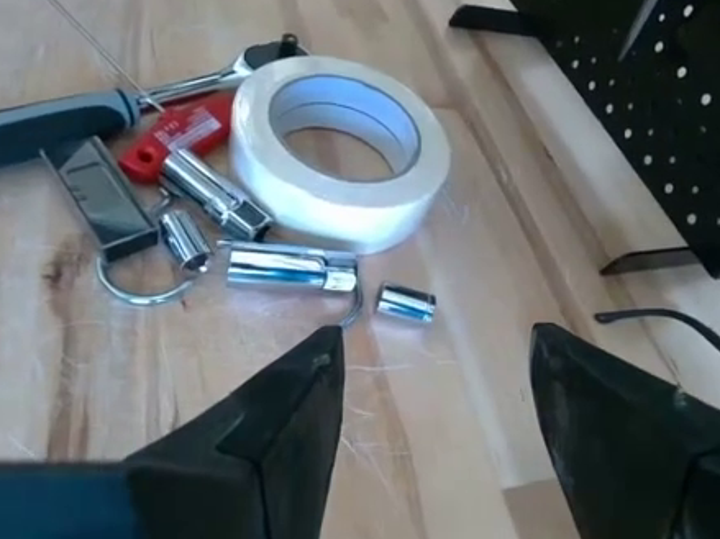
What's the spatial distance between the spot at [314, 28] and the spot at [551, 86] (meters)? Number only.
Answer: 0.201
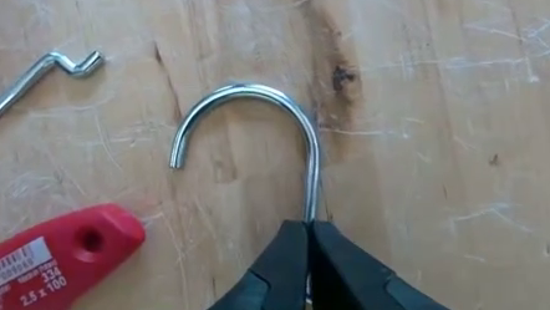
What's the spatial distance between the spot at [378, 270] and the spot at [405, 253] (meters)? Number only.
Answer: 0.033
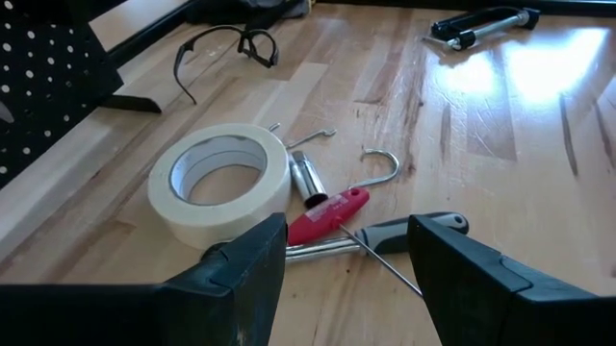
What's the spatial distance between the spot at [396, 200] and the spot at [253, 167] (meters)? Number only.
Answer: 0.138
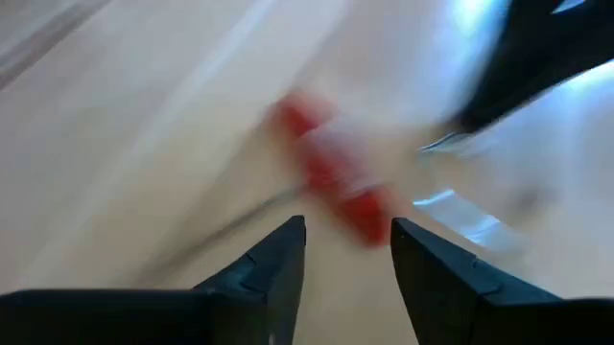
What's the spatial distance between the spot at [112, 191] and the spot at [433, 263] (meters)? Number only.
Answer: 0.120
